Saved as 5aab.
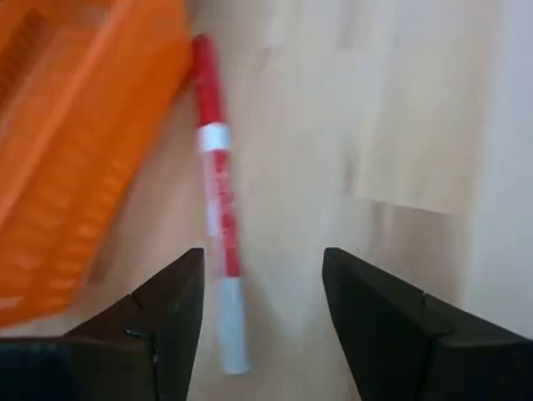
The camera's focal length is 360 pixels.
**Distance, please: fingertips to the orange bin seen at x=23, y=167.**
7.5cm

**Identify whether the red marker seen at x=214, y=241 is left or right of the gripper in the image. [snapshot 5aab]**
Left

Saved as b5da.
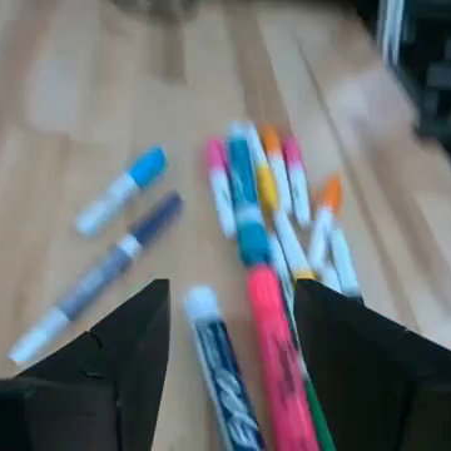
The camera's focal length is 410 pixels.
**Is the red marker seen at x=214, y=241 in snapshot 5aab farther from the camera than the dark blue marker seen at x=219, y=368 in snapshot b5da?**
No

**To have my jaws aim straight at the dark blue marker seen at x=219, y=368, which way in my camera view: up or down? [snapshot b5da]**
Down

